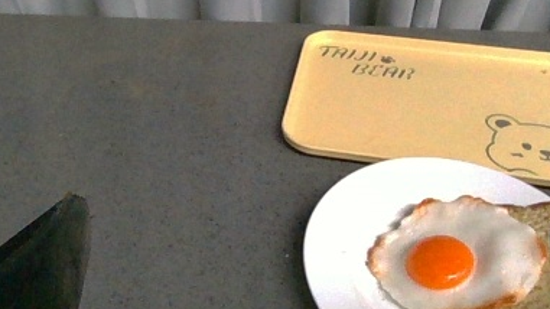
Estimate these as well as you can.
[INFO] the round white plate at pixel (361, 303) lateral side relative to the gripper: right
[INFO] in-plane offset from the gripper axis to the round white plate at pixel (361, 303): right: 0.053 m, down: 0.229 m
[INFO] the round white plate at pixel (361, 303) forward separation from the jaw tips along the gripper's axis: 0.173 m
